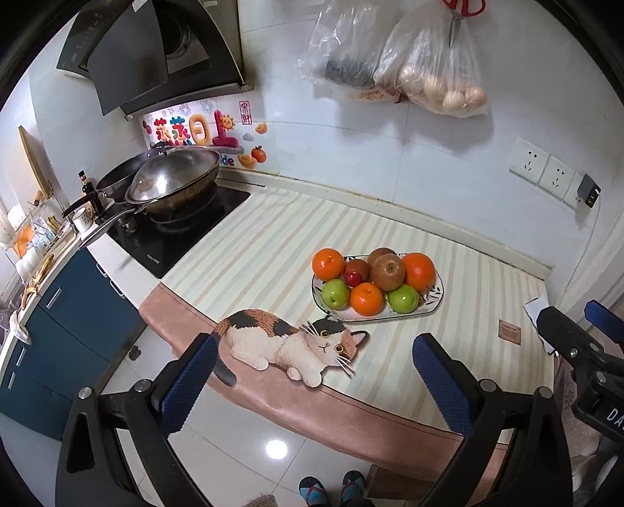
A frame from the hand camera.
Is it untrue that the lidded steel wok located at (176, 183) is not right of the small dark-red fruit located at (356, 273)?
no
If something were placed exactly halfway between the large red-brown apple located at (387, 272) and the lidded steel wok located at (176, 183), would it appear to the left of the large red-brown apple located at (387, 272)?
yes
